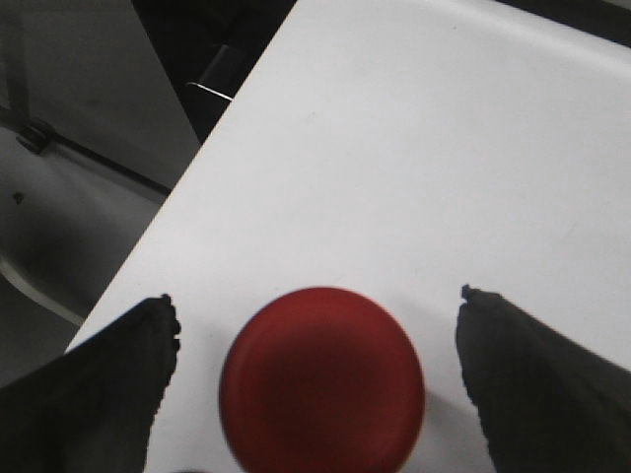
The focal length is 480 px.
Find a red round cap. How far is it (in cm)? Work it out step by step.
Pixel: (322, 378)
Edges: (221, 379), (423, 379)
Size in the image = 423 − 221 = 202 px
Physical size ≈ 3.9 cm
Depth = focal length × physical size / size in the image = 480 × 3.9 / 202 = 9.3 cm
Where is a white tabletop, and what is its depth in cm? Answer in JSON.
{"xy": [414, 177], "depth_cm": 19.0}
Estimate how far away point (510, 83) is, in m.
0.21
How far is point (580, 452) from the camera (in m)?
0.07
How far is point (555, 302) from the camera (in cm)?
17.2
